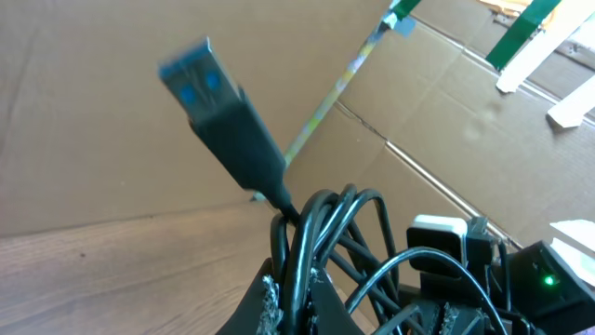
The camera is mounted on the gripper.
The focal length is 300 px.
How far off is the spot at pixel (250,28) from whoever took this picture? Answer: 56.8 centimetres.
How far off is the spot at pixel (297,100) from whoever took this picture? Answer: 84.3 centimetres.
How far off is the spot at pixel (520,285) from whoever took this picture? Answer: 25.9 centimetres.
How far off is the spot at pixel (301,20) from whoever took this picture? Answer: 64.2 centimetres.
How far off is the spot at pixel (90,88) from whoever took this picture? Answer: 45.2 centimetres.
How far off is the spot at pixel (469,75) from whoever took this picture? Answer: 75.9 centimetres.
